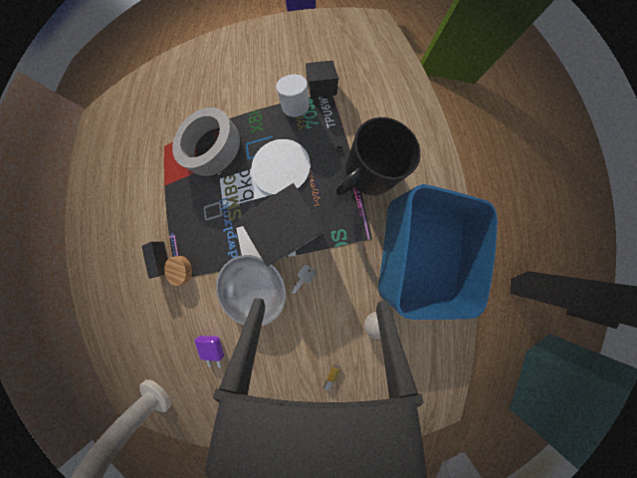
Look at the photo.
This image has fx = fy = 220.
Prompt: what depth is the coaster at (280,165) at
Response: approx. 323 mm

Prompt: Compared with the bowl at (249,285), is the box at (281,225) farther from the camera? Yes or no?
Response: no

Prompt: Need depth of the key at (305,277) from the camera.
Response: approx. 322 mm

